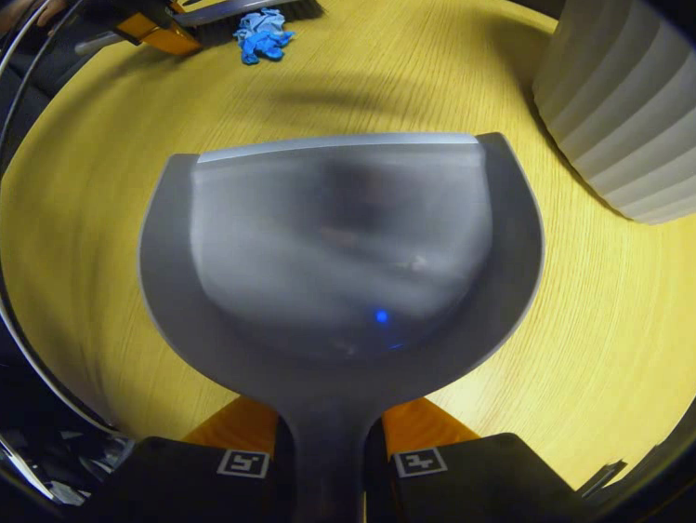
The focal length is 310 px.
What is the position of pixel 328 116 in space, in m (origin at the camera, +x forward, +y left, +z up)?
(0.176, 0.011, 0.109)

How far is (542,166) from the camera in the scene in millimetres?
164

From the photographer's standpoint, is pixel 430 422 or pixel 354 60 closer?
pixel 430 422

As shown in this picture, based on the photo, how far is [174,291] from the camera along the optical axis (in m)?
0.120

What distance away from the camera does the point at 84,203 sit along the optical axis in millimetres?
179

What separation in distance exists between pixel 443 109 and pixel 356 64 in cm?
8.1

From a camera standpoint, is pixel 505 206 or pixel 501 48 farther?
pixel 501 48

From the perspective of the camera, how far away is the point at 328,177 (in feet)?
0.464

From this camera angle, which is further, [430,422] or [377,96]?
[377,96]

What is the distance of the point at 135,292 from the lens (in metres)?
0.164

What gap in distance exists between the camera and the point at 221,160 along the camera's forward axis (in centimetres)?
14.3

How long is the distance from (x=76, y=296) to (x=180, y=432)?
151mm

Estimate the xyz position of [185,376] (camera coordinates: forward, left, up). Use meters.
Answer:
(0.155, 0.101, -0.085)

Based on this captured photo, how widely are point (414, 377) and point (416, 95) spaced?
7.81 inches

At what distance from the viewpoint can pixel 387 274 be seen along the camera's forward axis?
13.9 cm

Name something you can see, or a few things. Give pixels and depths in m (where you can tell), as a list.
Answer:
- dustpan (340, 249): 0.141 m
- ribbed bin (642, 128)

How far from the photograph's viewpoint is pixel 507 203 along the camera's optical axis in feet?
0.422

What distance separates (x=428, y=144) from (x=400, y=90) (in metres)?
0.080
